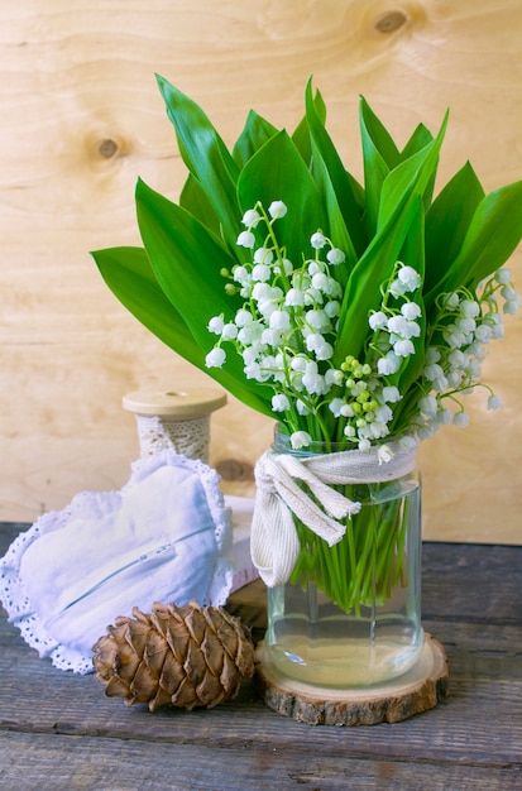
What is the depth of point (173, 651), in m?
0.58
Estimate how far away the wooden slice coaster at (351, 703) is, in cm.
57.5
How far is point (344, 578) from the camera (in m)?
0.59
